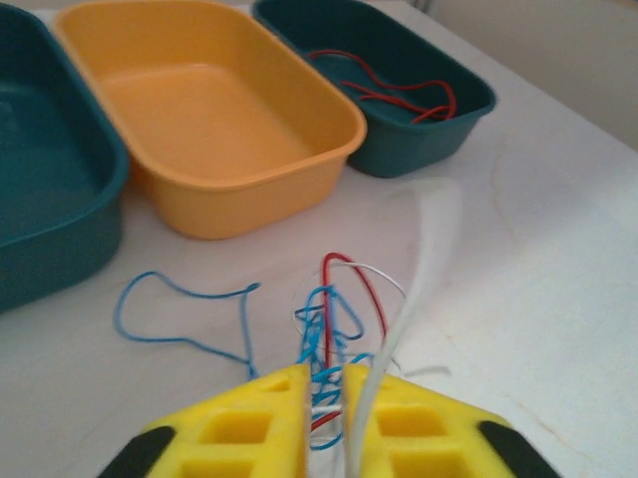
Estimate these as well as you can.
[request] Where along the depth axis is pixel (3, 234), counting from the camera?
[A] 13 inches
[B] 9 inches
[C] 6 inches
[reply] B
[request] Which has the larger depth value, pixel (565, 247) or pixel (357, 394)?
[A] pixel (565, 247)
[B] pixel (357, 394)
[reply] A
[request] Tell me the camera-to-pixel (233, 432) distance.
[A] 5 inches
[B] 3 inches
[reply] B
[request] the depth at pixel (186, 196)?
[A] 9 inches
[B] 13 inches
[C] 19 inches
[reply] A
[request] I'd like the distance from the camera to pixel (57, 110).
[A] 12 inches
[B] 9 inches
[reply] A
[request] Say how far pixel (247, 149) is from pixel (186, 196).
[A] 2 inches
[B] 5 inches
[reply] B
